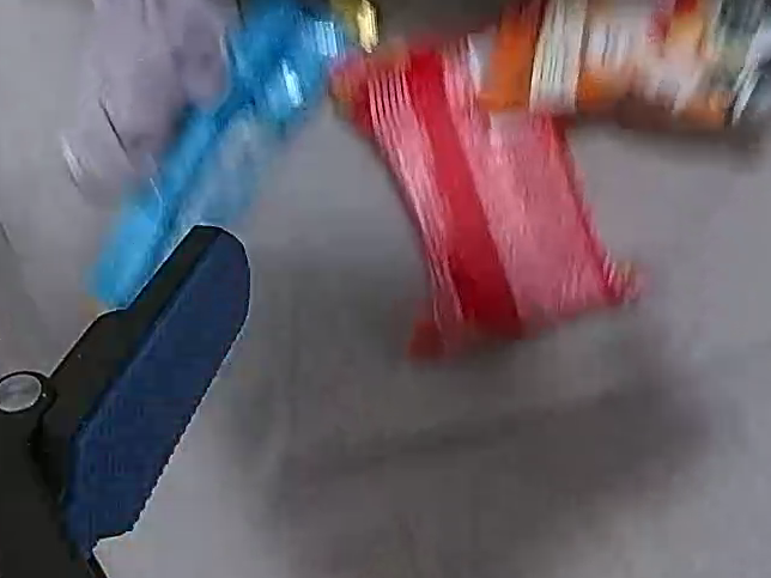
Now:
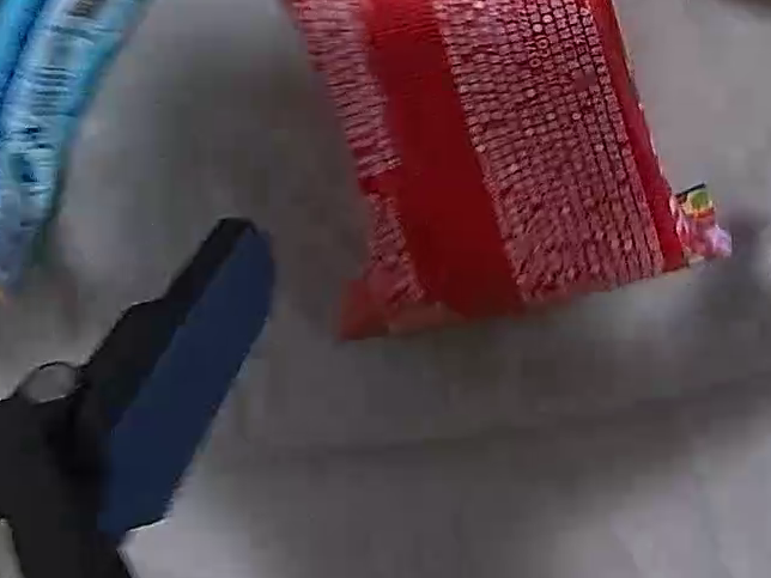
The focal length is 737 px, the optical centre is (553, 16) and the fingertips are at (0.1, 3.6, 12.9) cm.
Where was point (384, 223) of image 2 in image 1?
[439, 279]
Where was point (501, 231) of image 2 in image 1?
[508, 281]
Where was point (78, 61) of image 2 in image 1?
[236, 188]
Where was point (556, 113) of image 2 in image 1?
[537, 211]
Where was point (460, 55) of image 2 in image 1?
[481, 177]
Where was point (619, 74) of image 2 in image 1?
[573, 188]
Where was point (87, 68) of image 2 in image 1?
[242, 193]
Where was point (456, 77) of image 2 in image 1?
[480, 189]
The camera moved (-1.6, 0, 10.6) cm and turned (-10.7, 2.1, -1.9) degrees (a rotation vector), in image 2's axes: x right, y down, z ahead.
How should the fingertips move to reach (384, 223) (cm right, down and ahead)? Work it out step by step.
Match in image 1: (439, 279)
Lens distortion: too large to triangulate
Depth ≈ 14.8 cm
Right of the camera ≈ -3.6 cm
Down from the camera ≈ 4.3 cm
Offset = (right, down, depth) − fingertips = (-3.6, 4.3, 14.8) − (0.1, 3.6, 12.9) = (-3.7, 0.7, 1.9) cm
Between the fingers? no
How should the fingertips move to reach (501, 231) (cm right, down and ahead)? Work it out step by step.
Match in image 1: (508, 281)
Lens distortion: too large to triangulate
Depth ≈ 14.3 cm
Right of the camera ≈ -1.1 cm
Down from the camera ≈ 4.3 cm
Offset = (right, down, depth) − fingertips = (-1.1, 4.3, 14.3) − (0.1, 3.6, 12.9) = (-1.2, 0.7, 1.4) cm
Between the fingers? maybe
